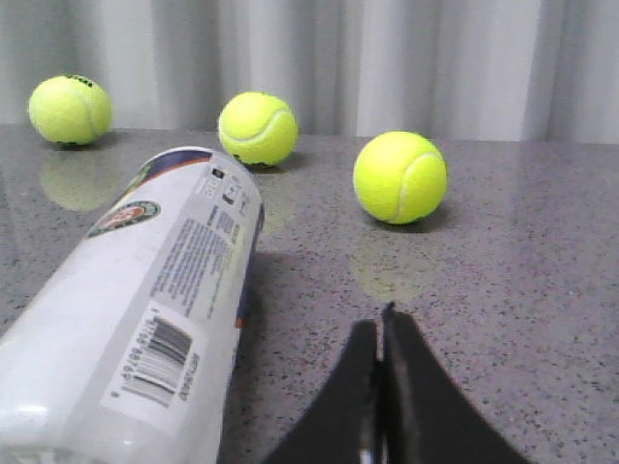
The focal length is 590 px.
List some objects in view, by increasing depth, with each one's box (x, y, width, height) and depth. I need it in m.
- yellow tennis ball: [353, 132, 94, 93]; 0.400 m
- yellow tennis ball: [219, 92, 80, 74]; 0.510 m
- yellow tennis ball: [28, 75, 83, 70]; 0.532 m

